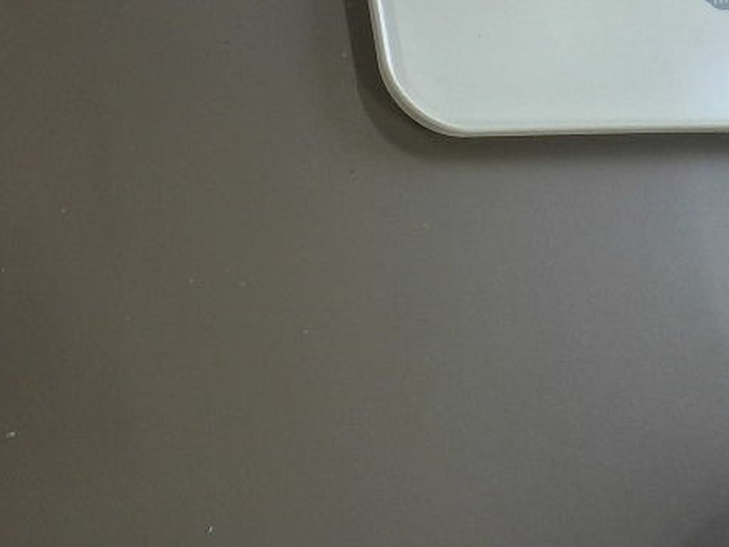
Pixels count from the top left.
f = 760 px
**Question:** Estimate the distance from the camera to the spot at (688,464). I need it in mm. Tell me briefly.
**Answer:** 332mm or so.

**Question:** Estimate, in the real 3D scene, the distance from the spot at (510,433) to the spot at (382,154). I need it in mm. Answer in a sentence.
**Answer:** It's about 125mm.

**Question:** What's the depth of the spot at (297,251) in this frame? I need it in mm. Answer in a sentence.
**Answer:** It's about 297mm away.

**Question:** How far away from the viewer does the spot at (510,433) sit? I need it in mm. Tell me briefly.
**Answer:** Roughly 308mm.

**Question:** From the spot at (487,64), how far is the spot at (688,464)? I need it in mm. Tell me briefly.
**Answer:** Roughly 194mm.

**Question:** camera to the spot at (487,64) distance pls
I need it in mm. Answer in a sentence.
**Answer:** That's 346mm.

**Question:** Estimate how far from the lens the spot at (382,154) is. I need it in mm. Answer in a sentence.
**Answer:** It's 320mm away.

